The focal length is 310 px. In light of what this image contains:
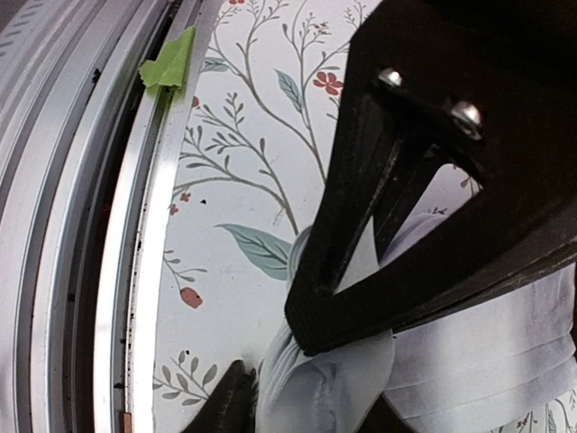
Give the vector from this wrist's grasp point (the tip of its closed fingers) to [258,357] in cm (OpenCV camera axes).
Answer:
(-1.3, -0.2, 0.6)

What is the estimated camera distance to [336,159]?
0.227 ft

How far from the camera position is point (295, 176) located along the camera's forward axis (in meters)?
0.126

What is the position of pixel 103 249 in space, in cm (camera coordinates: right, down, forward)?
(-8.5, 1.6, 12.1)

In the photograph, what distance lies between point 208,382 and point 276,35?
174 millimetres

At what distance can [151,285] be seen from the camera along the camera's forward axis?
0.352 ft

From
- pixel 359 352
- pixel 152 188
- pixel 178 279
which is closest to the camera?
pixel 359 352

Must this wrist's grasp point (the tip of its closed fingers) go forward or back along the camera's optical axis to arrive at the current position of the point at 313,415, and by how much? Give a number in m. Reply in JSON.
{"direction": "back", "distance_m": 0.031}

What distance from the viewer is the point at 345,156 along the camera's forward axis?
0.219ft

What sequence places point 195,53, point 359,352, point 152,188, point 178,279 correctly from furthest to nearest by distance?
point 195,53 > point 152,188 > point 178,279 > point 359,352

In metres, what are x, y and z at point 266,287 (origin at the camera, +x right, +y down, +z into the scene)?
(-0.009, 0.026, 0.109)

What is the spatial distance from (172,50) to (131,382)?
178mm

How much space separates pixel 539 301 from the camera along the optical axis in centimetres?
9.8

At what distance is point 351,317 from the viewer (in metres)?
0.060

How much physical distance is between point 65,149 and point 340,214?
12.7cm

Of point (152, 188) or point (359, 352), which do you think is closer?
point (359, 352)

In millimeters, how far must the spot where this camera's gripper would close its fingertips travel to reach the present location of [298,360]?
21

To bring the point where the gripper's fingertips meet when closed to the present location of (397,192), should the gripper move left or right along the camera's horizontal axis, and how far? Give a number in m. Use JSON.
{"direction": "right", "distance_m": 0.027}

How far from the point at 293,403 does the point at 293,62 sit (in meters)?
0.152

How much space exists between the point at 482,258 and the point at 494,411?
9.8 centimetres

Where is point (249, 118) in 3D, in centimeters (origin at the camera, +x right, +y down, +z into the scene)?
(-1.8, -4.3, 13.3)

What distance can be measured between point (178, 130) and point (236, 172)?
1.42 inches

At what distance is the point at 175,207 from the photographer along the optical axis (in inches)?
4.44

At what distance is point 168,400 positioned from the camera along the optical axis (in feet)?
0.289

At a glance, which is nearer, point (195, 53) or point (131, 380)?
point (131, 380)

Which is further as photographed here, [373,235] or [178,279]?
[178,279]

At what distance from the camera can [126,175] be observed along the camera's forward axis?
0.133m
